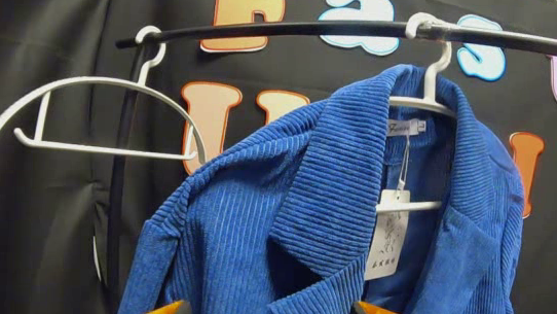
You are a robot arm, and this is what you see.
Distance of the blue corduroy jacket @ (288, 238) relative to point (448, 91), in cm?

It comes to 19.1 cm.

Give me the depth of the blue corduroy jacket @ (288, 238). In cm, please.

Maybe 18.9 cm.

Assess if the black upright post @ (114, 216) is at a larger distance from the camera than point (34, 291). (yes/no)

no

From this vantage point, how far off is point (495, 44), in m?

Roughly 0.230 m.

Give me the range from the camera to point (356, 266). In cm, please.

Roughly 19.3 cm.

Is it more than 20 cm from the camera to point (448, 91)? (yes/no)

yes

